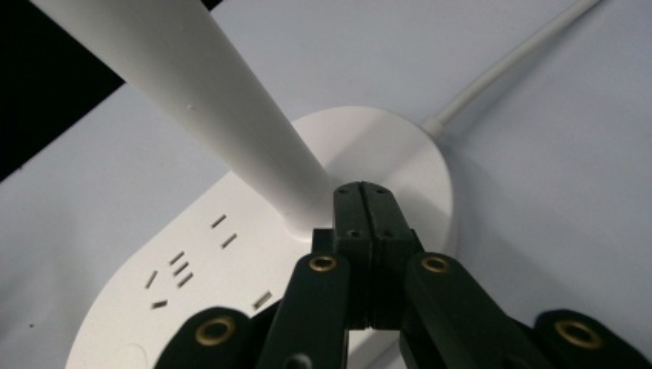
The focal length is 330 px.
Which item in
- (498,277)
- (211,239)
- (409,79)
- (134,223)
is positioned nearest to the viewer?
(498,277)

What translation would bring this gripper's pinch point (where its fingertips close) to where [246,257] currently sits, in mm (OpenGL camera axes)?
(-40, -20, -19)

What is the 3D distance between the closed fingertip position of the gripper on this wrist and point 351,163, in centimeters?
2.7

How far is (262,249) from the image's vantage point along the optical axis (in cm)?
13.0

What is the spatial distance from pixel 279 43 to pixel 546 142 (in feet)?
0.632

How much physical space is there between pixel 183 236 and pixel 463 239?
120 millimetres

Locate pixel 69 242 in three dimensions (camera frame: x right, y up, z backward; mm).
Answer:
(-179, -40, -233)

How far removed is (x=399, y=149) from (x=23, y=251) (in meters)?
0.290

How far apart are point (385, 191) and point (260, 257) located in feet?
0.189

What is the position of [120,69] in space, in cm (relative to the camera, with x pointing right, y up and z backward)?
(-3.9, 2.2, -6.4)

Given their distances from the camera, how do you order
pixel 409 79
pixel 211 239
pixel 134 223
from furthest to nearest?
pixel 134 223, pixel 409 79, pixel 211 239

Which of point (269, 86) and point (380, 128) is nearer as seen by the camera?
point (380, 128)

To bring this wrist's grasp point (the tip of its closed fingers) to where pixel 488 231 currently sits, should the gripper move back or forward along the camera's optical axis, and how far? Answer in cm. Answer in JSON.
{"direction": "forward", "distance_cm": 1.8}

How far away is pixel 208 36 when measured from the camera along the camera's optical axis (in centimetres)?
6.6

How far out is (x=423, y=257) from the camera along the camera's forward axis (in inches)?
2.77

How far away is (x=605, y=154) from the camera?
12.7cm

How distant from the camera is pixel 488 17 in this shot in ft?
0.607

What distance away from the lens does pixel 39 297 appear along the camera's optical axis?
216mm

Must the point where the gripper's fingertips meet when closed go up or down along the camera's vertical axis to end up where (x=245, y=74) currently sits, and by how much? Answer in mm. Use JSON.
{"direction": "up", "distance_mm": 33}

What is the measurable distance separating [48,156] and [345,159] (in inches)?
12.68

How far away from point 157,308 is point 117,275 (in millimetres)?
35

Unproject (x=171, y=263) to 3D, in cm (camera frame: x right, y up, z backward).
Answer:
(-6.7, -3.4, -14.6)

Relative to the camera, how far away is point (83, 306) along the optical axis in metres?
0.196

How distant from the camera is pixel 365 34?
21.9 centimetres

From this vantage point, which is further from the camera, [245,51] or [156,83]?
[245,51]

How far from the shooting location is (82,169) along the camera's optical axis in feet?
0.903

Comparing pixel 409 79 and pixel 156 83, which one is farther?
pixel 409 79
